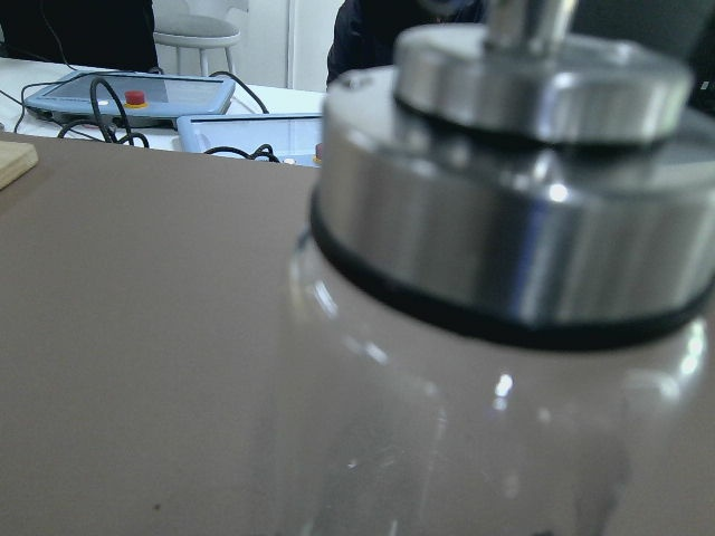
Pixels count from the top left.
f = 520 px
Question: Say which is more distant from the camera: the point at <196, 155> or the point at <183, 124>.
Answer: The point at <183, 124>, by depth.

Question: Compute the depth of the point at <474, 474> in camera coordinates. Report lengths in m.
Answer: 0.215 metres, roughly.

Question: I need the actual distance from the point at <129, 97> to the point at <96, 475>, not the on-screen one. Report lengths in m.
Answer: Around 0.727 metres, point to point.

